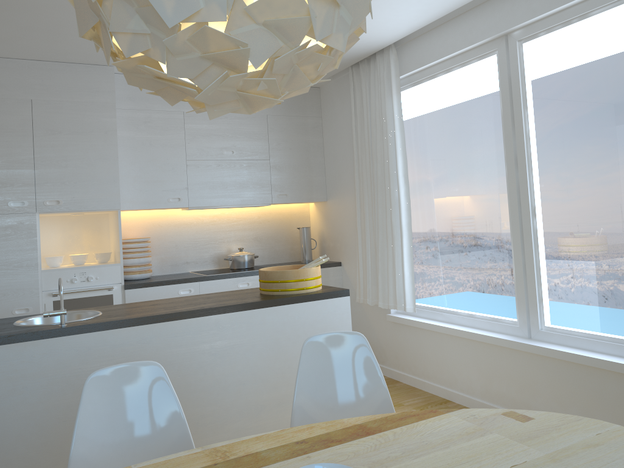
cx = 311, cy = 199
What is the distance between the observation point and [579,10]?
9.75ft

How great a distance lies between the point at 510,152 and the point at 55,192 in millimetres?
3276

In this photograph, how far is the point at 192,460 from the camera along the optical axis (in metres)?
1.47

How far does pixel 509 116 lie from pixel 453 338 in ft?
5.28

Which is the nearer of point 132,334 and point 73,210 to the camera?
point 132,334

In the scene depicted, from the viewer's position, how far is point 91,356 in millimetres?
2471

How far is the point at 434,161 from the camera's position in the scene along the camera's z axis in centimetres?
412

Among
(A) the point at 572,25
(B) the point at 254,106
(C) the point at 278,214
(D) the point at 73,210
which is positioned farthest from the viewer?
(C) the point at 278,214

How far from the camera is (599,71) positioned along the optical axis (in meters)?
2.91

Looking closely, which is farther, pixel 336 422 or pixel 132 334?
pixel 132 334

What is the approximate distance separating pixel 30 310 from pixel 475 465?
11.8 feet

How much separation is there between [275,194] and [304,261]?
0.77 m

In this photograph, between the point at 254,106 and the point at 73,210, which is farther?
the point at 73,210

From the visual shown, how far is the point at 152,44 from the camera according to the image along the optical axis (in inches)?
36.6

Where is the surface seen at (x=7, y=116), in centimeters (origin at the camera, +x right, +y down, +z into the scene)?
(-224, -62, 396)

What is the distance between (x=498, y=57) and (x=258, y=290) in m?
2.14

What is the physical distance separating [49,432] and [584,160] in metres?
3.02

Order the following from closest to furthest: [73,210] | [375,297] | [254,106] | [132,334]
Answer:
[254,106] < [132,334] < [73,210] < [375,297]

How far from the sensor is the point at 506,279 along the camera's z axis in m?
3.54

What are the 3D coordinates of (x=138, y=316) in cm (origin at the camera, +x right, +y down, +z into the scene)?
(-84, 56, 261)

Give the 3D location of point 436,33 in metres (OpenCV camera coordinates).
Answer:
(0.90, -1.20, 3.91)

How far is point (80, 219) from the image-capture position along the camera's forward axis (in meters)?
4.68

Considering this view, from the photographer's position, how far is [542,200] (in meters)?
3.27
